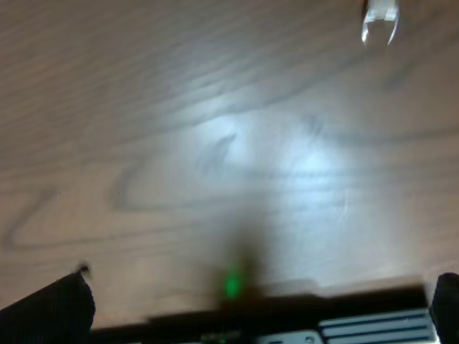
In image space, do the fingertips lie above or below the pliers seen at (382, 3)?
below
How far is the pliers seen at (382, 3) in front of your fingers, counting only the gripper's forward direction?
5.0 inches
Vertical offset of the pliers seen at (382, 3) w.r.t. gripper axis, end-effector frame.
up 2.9 inches
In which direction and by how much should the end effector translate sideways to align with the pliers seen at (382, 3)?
right 2.4 inches
